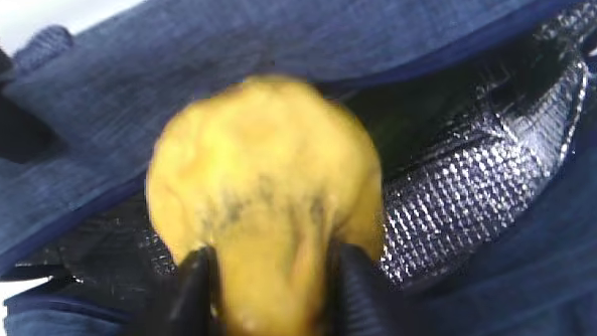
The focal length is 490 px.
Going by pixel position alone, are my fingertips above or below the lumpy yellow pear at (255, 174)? The fingertips appear below the lumpy yellow pear at (255, 174) in the photo.
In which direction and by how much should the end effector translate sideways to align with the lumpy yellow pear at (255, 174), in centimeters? Probably 0.4 cm left.
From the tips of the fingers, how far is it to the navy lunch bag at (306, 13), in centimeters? 6.4 cm.
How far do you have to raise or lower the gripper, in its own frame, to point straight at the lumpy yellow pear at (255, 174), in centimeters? Go 3.0 cm up.
